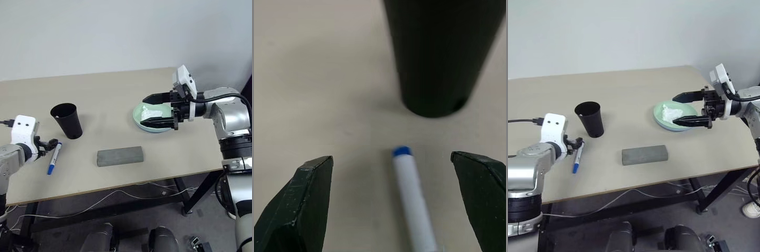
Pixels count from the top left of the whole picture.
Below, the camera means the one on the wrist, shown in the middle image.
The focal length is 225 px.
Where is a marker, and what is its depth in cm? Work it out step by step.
Location: (414, 199)
Edges: (403, 210), (426, 206)
Apparent size = √((426 − 403)² + (210 − 206)²) = 23 px
Actual size ≈ 1.4 cm
Distance from the camera = focal length × actual size ÷ apparent size = 225 × 1.4 ÷ 23 = 13.7 cm
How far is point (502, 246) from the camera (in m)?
0.066
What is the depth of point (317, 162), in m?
0.087
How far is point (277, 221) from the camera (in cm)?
6.0
